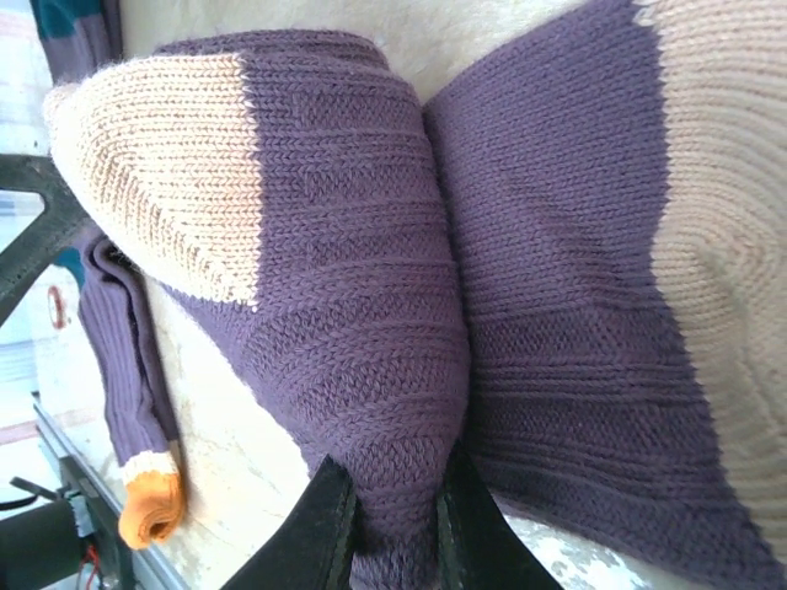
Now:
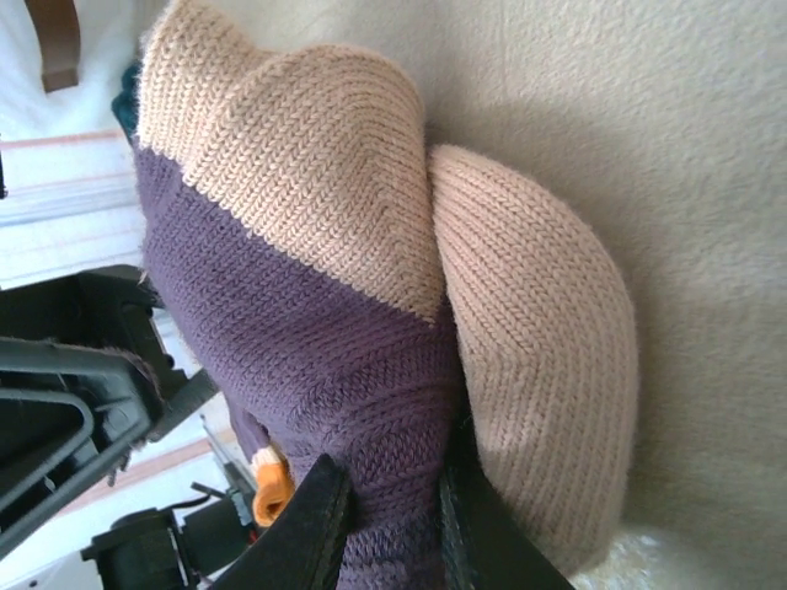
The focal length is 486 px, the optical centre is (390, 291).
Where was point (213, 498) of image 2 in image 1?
[42, 500]
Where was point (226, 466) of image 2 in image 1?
[64, 460]
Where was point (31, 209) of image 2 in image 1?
out of view
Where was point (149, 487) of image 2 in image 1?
out of view
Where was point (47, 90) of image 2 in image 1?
out of view
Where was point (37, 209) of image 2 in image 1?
out of view
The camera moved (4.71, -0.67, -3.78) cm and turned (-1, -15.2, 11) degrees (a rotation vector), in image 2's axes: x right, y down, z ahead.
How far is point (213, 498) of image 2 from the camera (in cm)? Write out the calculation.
Match in image 1: (42, 500)
Lens distortion: small
Without the rotation = (42, 500) rotated by (1, 15.2, -11) degrees = (247, 508)
Shift in x = 247 - 213 = 34 px
Pixels from centre = 247 - 390 = -143 px
Depth = (focal length · move right - pixels from centre · move ahead) / shift = (486 · 4.71 - (-143) · (-3.78)) / 34 = (2289.06 - 540.54) / 34 = 1748.52 / 34 = 51.4 cm
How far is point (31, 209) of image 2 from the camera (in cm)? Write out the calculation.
Match in image 1: out of view, so can't triangulate
Depth by eye ≈ 67.2 cm
